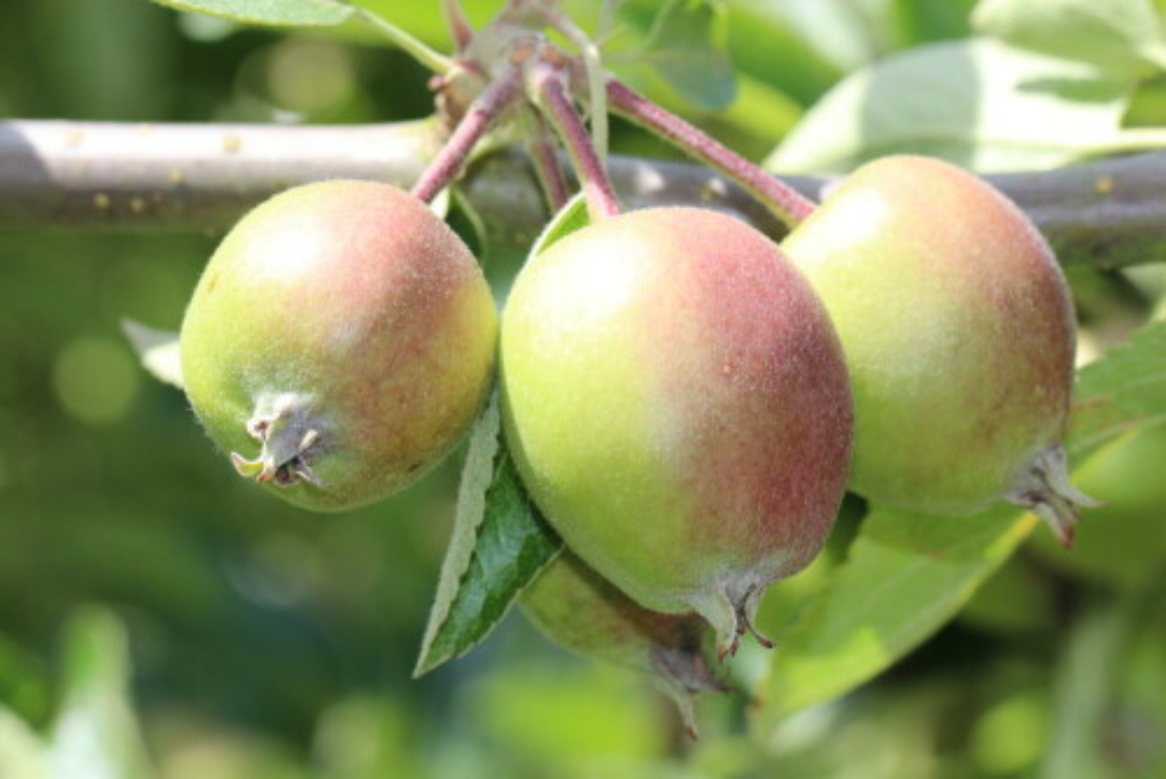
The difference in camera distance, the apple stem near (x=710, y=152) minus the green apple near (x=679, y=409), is 1.6 inches.
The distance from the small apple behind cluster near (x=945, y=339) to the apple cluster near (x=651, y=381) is 1.3 inches.
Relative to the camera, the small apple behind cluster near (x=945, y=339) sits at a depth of 9.7 inches.
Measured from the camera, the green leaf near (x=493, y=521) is 9.9 inches away.
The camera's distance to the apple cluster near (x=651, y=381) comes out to 9.0 inches.
